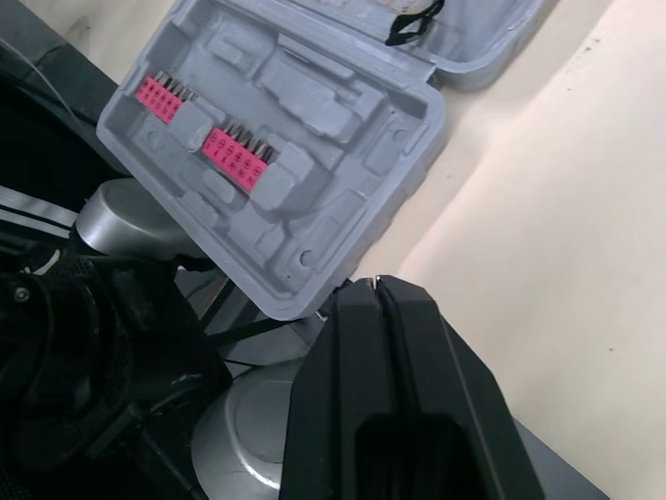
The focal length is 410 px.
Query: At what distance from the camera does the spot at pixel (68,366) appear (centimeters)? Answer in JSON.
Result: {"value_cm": 21.9}
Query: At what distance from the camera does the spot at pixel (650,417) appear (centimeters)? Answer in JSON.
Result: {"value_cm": 13.6}
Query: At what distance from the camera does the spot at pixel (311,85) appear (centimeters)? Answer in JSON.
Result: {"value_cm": 19.9}
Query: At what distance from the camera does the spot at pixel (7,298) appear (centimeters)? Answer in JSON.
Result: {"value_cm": 20.3}
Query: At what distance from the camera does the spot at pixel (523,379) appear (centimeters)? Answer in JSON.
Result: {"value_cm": 15.3}
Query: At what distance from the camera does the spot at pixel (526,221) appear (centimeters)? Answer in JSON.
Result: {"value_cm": 16.4}
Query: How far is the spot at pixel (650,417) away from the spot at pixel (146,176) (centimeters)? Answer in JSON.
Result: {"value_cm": 25.4}
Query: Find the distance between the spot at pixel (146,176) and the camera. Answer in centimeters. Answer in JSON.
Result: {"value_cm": 23.2}
